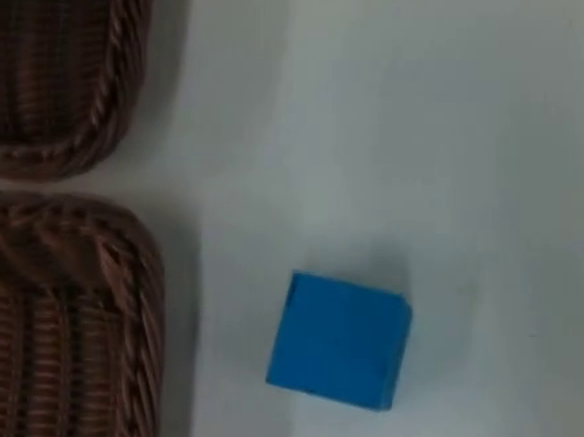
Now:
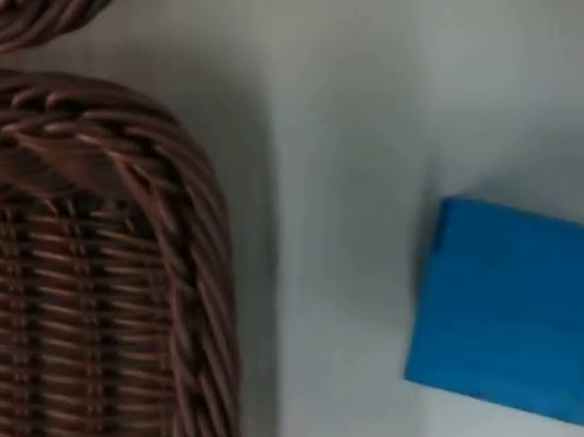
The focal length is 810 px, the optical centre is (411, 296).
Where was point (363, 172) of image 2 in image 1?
[259, 275]
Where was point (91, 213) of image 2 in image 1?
[76, 297]
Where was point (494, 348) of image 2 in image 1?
[324, 361]
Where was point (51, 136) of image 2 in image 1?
[61, 231]
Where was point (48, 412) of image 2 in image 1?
[28, 436]
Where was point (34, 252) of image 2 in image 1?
[34, 326]
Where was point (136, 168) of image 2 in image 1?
[111, 246]
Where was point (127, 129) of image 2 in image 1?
[109, 225]
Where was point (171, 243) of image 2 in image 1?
[128, 289]
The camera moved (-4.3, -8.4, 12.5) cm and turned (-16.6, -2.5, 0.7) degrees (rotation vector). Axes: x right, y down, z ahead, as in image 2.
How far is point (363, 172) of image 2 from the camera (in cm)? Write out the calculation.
In image 1: (259, 275)
Lens distortion: small
Corrected for the turn = (259, 275) rotated by (16.6, 2.5, -0.7) degrees = (287, 34)
Shift in y = 34 - 172 = -138 px
Pixels from centre = 34 - 296 = -262 px
Depth = (focal length * move down - pixels from centre * move ahead) / shift = (810 * (-8.4) - (-262) * 12.5) / (-138) = (-6804 - (-3275)) / (-138) = -3529 / (-138) = 25.6 cm
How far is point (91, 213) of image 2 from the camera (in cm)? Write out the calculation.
In image 1: (76, 297)
Lens distortion: small
Corrected for the turn = (76, 297) rotated by (16.6, 2.5, -0.7) degrees = (102, 62)
Shift in y = 62 - 213 = -151 px
Pixels from centre = 62 - 296 = -234 px
Depth = (focal length * move down - pixels from centre * move ahead) / shift = (810 * (-8.4) - (-234) * 12.5) / (-151) = (-6804 - (-2925)) / (-151) = -3879 / (-151) = 25.7 cm
